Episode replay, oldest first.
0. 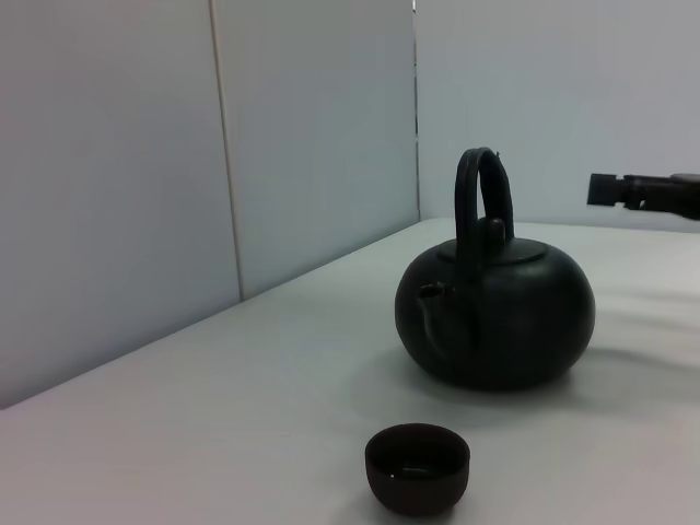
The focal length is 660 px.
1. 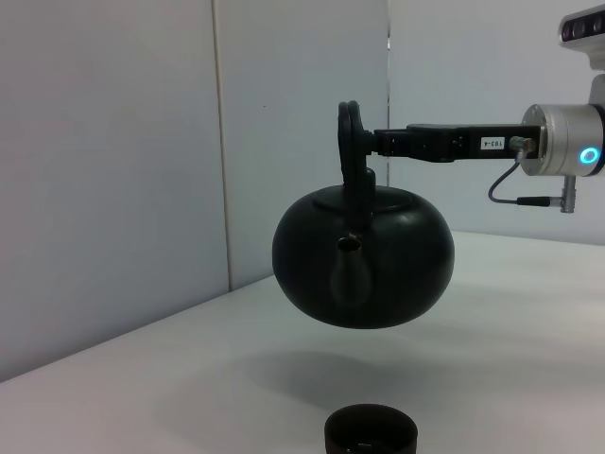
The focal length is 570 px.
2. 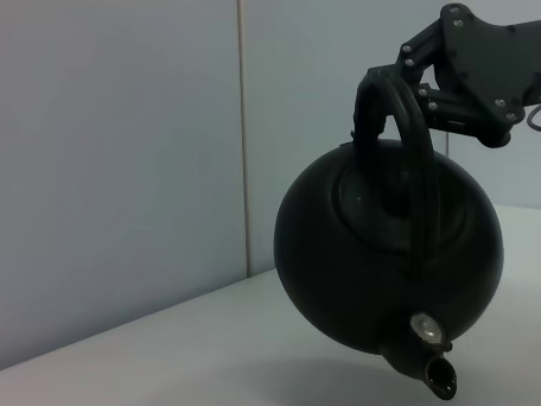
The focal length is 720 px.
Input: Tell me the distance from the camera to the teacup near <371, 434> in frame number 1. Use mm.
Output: 341 mm
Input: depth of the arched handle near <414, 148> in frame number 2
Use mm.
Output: 330 mm
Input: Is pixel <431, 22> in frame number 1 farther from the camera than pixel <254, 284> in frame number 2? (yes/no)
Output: yes
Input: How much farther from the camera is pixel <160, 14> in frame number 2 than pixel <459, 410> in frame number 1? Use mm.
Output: 167 mm
